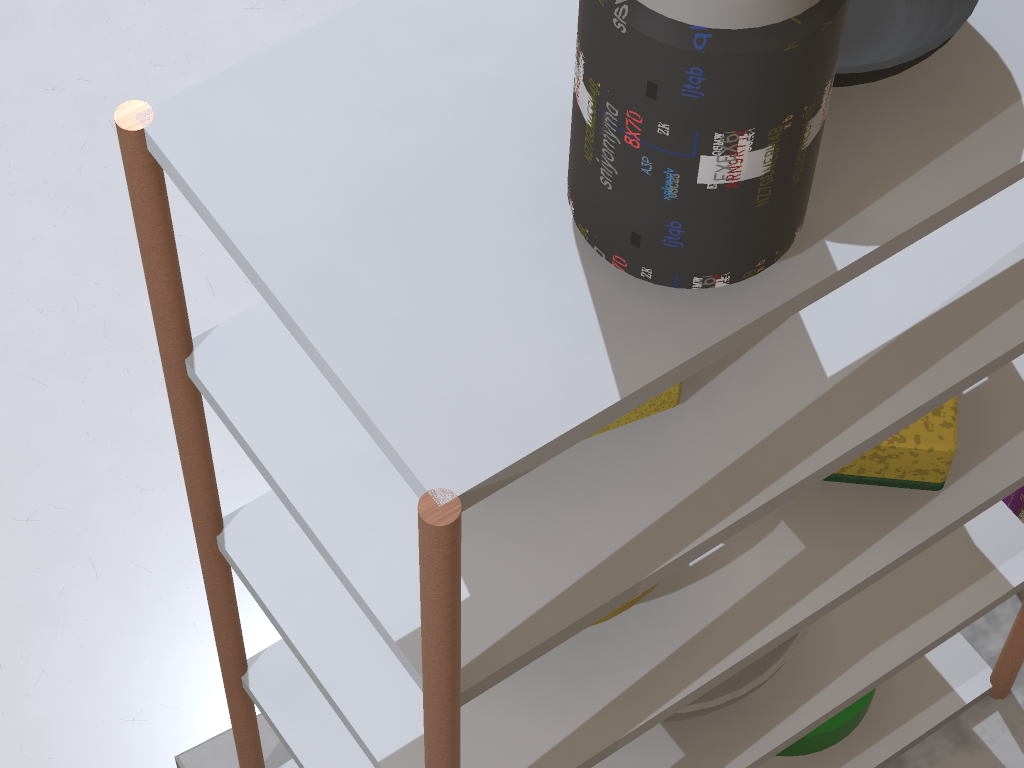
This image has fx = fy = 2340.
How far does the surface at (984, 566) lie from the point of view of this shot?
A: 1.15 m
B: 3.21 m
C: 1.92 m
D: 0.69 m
A: 1.15 m
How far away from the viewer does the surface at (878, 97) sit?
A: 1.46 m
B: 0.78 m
B: 0.78 m
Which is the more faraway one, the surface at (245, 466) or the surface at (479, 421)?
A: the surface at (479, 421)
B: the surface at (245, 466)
B: the surface at (245, 466)
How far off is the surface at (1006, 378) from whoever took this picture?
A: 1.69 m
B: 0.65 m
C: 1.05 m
C: 1.05 m
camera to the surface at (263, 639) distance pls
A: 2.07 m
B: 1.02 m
A: 2.07 m
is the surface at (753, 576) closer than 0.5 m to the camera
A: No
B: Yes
A: No
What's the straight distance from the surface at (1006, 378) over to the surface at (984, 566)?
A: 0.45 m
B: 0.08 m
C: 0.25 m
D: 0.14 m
D: 0.14 m
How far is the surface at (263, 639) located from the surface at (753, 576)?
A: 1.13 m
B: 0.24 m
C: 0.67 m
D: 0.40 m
A: 1.13 m
